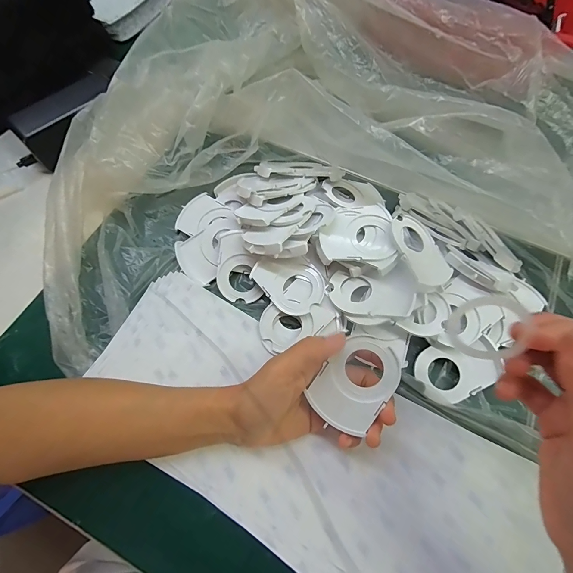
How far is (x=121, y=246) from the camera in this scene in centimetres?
34.5

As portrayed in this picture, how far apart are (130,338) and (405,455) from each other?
279 mm

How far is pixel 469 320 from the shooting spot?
0.991 ft

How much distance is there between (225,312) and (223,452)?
0.13 m

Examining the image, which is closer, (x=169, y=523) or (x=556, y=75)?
(x=556, y=75)

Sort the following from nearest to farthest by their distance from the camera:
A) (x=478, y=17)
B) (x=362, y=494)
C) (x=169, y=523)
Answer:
(x=362, y=494) < (x=478, y=17) < (x=169, y=523)

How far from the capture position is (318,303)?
1.028ft

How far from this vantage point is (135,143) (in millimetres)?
346

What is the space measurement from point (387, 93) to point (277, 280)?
0.22 metres

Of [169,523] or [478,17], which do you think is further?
[169,523]

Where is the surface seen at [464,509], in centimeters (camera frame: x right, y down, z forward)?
(14.8, 18.5, 26.6)

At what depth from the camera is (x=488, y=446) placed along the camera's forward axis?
0.28 m

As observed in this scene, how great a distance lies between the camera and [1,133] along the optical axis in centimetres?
42.5

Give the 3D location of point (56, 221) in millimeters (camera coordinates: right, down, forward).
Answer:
(-230, -65, 318)

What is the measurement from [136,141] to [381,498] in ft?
1.39

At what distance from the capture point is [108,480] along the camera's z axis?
16.72 inches

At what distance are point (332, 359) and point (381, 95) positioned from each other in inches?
10.79

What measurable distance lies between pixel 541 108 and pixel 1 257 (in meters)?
0.64

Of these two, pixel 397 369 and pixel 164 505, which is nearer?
pixel 397 369

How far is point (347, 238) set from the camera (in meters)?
0.31

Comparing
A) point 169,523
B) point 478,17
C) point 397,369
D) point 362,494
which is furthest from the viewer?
point 169,523

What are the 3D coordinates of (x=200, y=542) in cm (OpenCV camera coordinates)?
(-11.6, 34.8, 43.8)

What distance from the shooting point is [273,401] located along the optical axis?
9.01 inches
